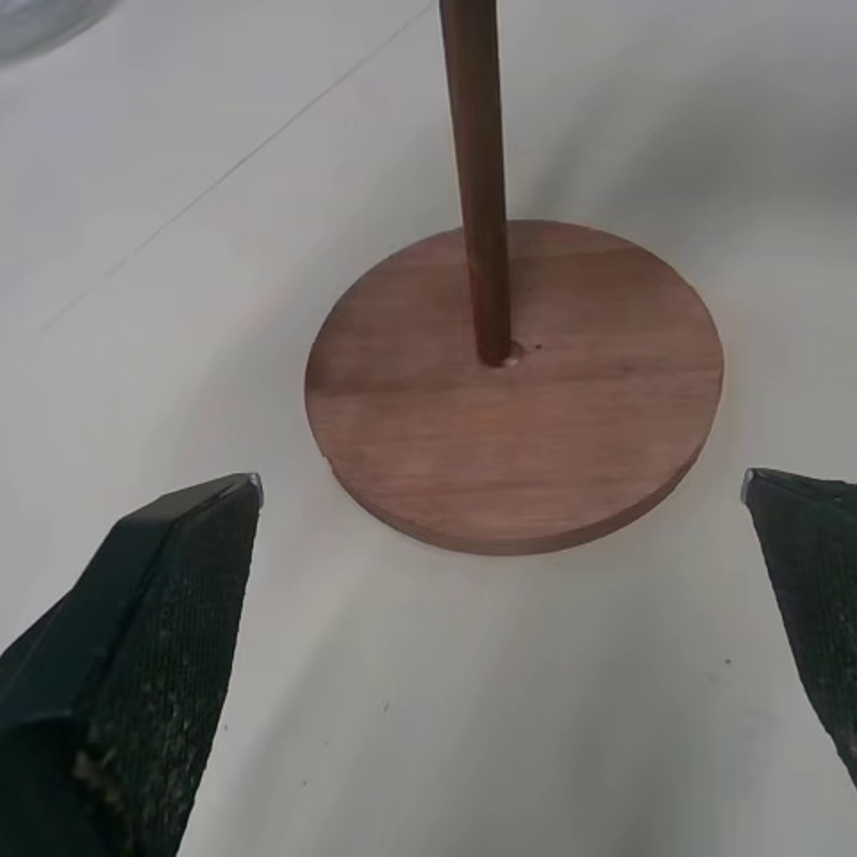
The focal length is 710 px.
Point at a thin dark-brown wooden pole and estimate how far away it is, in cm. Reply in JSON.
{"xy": [488, 191], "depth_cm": 17.6}
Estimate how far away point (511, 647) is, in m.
0.183
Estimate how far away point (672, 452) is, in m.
0.202
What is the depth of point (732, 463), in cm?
20.8
